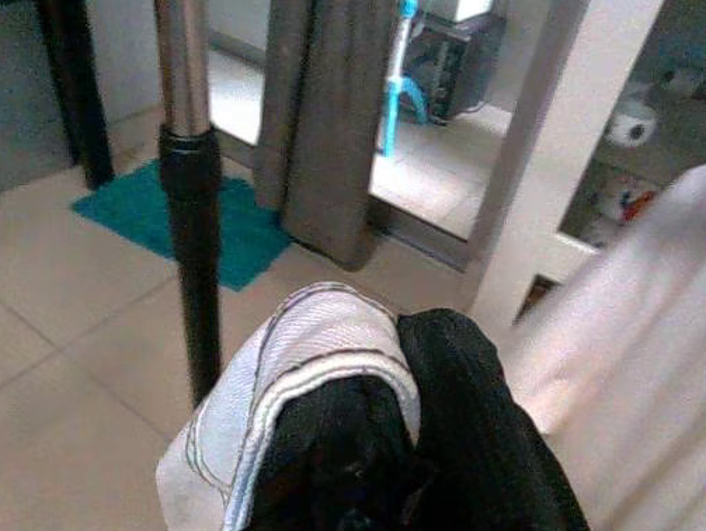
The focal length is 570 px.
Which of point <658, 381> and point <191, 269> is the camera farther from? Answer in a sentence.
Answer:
That would be point <191, 269>.
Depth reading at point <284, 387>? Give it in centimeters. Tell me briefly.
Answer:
About 6.4 cm from the camera.
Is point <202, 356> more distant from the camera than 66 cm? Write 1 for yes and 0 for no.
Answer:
0
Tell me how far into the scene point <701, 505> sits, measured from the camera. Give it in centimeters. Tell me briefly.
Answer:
About 22.2 cm.
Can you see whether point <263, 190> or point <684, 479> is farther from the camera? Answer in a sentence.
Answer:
I think point <263, 190>.
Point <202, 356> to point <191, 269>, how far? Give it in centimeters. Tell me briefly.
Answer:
Looks like 7.6 cm.
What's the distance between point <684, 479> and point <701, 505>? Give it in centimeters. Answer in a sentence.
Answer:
It comes to 1.1 cm.
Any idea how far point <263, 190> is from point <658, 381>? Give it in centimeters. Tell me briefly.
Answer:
Looks like 102.0 cm.
